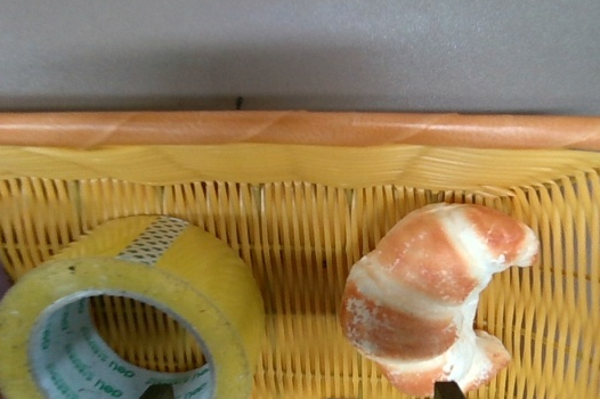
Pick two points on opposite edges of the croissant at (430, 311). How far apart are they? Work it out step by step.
True span ~ 8.9 cm
Opposite edges: (409, 393), (458, 204)
Span in pixels = sqrt((458 - 409)**2 + (393 - 204)**2) = 195 px
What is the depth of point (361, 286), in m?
0.189
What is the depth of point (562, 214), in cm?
18.4
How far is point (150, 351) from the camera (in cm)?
24.6
